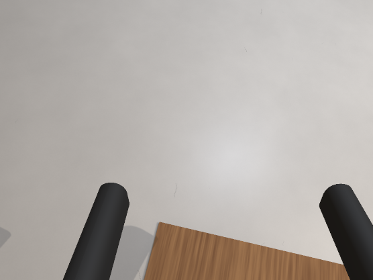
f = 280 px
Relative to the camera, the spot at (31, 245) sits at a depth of 196 millimetres.
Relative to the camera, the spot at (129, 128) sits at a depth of 242 millimetres.
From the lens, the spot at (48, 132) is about 234 millimetres away.
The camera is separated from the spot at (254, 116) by 260 millimetres.
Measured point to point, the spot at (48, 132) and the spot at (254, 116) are 179 millimetres apart.
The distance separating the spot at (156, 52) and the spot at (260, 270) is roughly 218 millimetres.
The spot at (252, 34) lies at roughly 306 millimetres from the camera.
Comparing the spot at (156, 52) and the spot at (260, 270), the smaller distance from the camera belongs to the spot at (260, 270).
